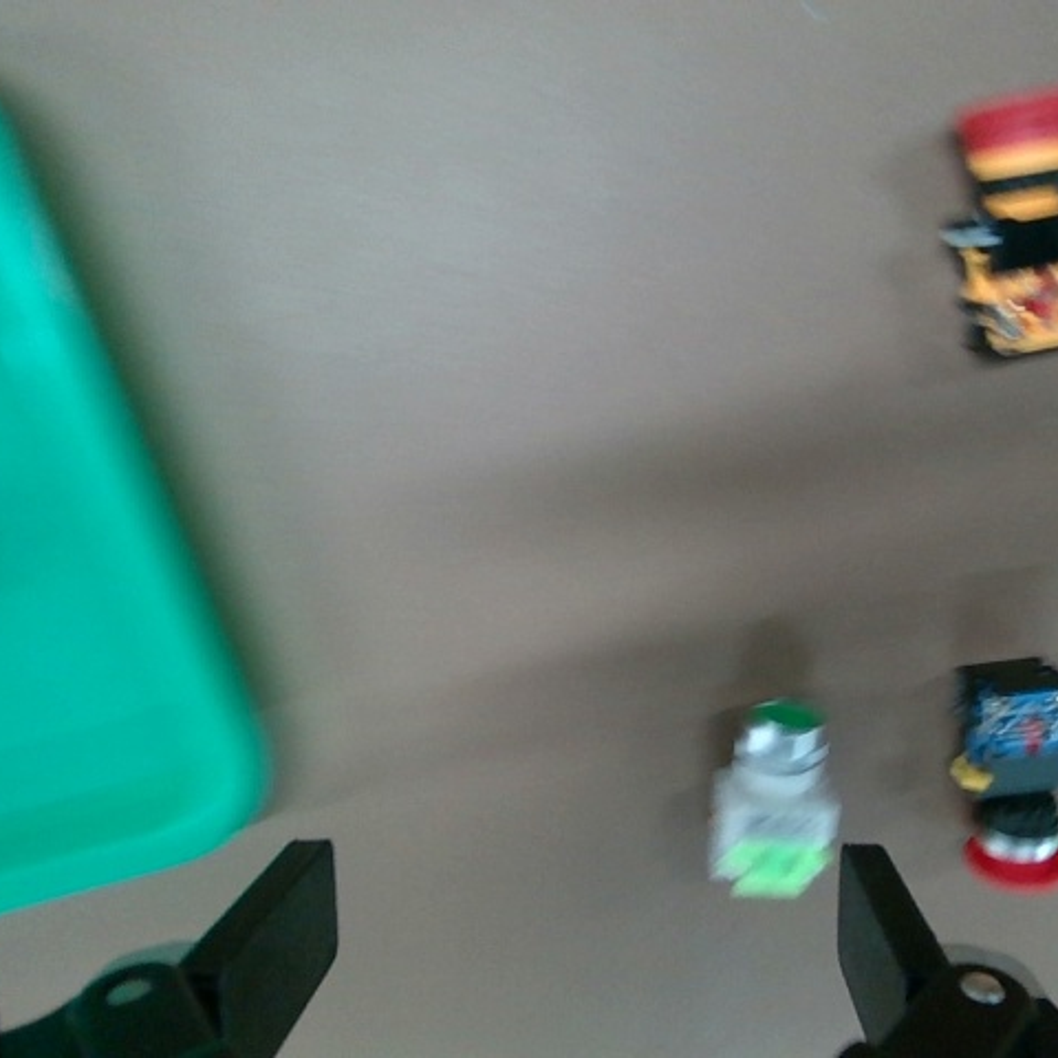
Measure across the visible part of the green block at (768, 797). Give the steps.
Physical span ~ 4.6 cm
Endpoints: (712, 794), (837, 802)
Apparent span = sqrt((837 - 712)**2 + (802 - 794)**2) = 125 px
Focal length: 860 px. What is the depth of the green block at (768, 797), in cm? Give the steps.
Distance = focal length * physical span / apparent span = 860 * 4.6 / 125 = 31.6 cm
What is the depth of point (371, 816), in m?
0.320
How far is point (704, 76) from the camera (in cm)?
26.2
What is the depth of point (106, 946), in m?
0.327
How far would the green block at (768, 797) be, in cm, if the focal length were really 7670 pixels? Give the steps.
Distance = focal length * physical span / apparent span = 7670 * 4.6 / 125 = 282.3 cm
